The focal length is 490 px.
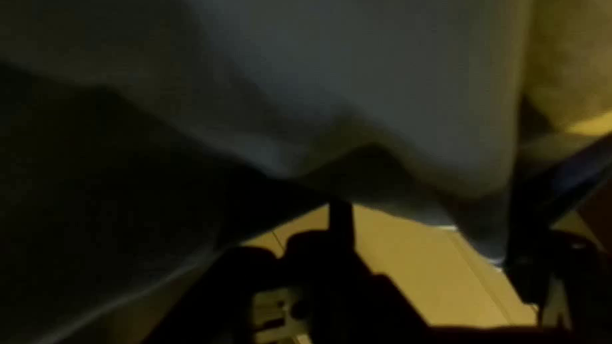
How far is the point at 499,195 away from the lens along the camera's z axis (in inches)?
5.43

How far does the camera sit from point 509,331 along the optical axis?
94 millimetres

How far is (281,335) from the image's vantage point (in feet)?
0.397

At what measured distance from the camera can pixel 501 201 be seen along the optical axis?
5.54 inches

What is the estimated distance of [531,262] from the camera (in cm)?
13.5

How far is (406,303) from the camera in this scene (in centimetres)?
9.3
